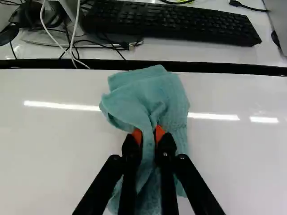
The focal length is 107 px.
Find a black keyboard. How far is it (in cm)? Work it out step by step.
Pixel: (171, 21)
Edge pixels: (85, 15), (255, 29)
Size in the image = sqrt((255 - 85)^2 + (29 - 15)^2) = 171 px
Real size ≈ 43.5 cm
Distance from the camera = focal length * real size / size in the image = 107 * 43.5 / 171 = 27.2 cm
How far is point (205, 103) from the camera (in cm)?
22.9
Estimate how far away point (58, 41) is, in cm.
27.0
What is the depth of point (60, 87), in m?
0.242
